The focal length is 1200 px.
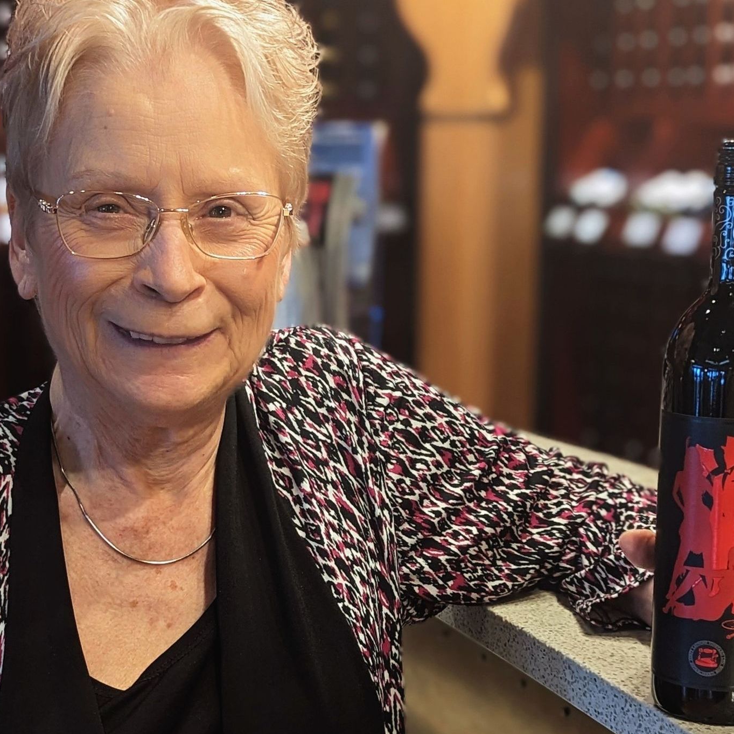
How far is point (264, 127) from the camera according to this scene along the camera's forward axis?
1171 mm

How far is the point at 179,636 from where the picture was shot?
1.18 meters

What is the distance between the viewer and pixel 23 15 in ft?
3.79

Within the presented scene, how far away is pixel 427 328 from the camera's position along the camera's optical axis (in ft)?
18.8

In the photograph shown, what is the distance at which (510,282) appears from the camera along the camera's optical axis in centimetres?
576

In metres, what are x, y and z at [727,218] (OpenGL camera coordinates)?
(0.28, 0.11, -0.94)

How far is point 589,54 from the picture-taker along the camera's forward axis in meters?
5.45

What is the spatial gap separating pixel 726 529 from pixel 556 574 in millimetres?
411

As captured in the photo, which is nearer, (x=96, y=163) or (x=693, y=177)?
(x=96, y=163)

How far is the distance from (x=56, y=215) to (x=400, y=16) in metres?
4.54

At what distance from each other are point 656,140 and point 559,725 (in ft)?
13.2

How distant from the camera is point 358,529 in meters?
1.29

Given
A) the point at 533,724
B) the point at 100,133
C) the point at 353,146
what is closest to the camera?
the point at 100,133

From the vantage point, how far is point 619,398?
5207 mm

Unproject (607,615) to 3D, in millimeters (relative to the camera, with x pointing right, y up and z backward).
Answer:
(247, -256, -1229)

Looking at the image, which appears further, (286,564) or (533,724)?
(533,724)

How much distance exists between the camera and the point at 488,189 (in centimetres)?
564

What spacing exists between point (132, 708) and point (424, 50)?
4714 millimetres

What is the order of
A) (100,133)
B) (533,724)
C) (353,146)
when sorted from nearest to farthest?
1. (100,133)
2. (533,724)
3. (353,146)

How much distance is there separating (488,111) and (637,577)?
4591 mm

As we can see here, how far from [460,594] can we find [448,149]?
443 cm

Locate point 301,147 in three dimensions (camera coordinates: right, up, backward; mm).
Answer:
(-68, 227, -1249)

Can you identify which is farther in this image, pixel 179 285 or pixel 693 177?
pixel 693 177
